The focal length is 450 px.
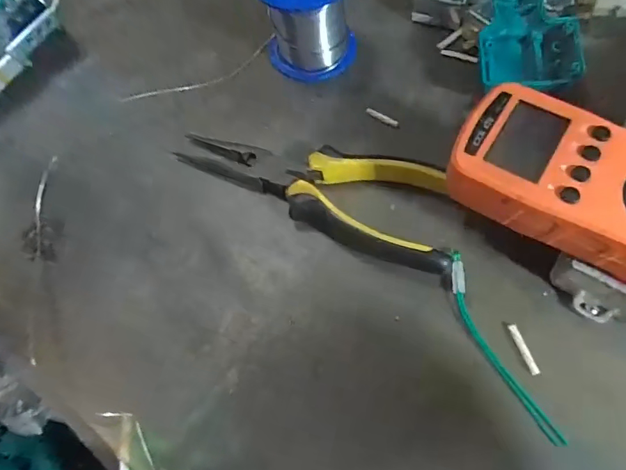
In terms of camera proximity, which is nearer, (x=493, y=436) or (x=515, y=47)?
(x=493, y=436)

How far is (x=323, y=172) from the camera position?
0.277 m

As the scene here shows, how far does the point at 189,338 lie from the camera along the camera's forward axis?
0.256 m

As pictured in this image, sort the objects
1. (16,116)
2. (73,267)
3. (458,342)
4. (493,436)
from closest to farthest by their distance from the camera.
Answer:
(493,436) < (458,342) < (73,267) < (16,116)

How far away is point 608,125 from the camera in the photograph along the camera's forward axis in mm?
208

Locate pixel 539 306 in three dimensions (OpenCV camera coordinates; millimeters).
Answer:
(128, 40, 242)

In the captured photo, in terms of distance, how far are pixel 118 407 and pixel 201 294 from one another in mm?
70

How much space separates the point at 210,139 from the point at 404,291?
15.9 centimetres

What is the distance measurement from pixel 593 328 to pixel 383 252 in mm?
123

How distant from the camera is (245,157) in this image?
29.4 cm

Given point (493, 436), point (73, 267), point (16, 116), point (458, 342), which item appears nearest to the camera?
point (493, 436)

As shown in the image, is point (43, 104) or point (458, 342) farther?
point (43, 104)

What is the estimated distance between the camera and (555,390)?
0.731ft

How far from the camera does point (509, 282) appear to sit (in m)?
0.250

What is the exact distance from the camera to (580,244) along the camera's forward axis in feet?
0.668

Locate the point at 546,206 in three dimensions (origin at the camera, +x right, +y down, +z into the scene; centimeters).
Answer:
(10.8, -1.3, 19.8)

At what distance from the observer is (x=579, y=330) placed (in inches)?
9.22

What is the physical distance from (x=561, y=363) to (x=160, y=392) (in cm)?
21.4

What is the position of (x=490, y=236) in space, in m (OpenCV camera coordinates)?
(0.107, 0.001, 0.261)

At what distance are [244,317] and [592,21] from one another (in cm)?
32.2

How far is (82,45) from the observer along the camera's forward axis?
35.2 cm

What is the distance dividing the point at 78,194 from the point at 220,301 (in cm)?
12.0
